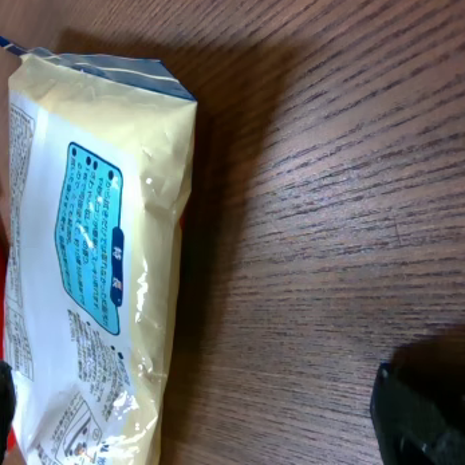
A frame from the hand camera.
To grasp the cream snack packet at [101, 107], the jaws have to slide left.
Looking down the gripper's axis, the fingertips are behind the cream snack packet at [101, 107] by 2.3 in.
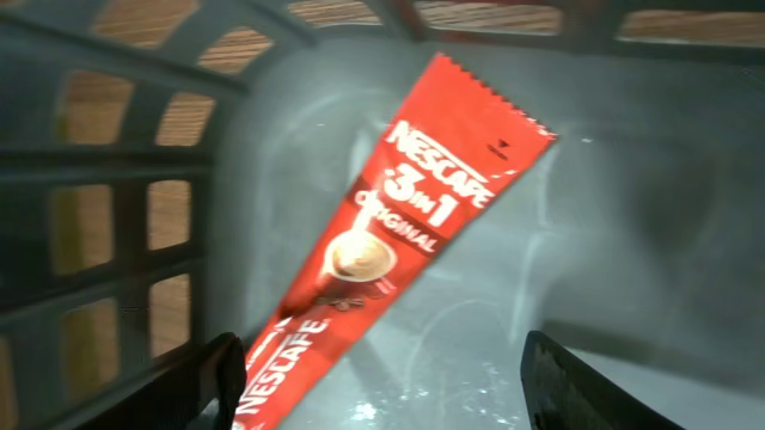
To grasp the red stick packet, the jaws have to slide right.
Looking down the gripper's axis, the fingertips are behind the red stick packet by 1.5 in.
